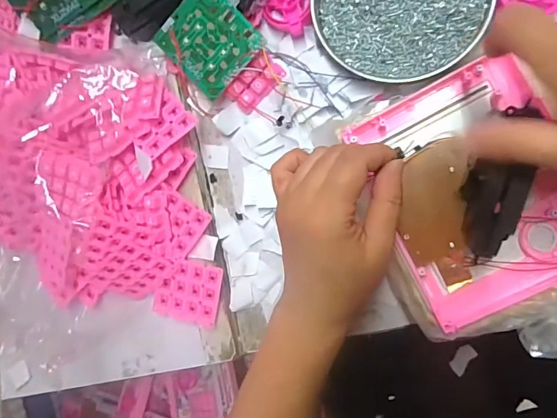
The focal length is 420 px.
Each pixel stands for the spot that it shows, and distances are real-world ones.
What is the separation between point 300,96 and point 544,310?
242 mm

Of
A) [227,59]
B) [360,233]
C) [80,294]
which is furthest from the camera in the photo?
[80,294]

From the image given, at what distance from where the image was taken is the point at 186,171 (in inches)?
14.58

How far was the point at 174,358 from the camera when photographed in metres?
0.39

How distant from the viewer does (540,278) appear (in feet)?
0.93

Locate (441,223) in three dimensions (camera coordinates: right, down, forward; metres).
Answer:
(0.118, 0.011, 0.295)

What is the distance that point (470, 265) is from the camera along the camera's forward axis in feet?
0.97

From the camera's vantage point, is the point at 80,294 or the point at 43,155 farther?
the point at 80,294

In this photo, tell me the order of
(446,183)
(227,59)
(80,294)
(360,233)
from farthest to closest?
(80,294)
(227,59)
(446,183)
(360,233)

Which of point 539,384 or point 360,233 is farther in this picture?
point 539,384

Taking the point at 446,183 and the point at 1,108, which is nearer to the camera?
the point at 446,183

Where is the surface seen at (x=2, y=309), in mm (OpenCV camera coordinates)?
(-258, 93, 424)

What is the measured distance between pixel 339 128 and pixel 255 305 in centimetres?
17.0

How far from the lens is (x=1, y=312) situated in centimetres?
42.3

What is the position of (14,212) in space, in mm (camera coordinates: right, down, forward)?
(-230, 2, 389)

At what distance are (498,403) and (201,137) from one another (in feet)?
1.21

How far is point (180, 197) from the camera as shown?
36.3cm

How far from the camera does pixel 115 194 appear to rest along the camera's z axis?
1.218ft

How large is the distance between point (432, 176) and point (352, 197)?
0.281 feet

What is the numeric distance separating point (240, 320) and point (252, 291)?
0.03 m

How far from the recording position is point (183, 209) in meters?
0.36

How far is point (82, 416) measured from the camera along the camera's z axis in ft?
3.56
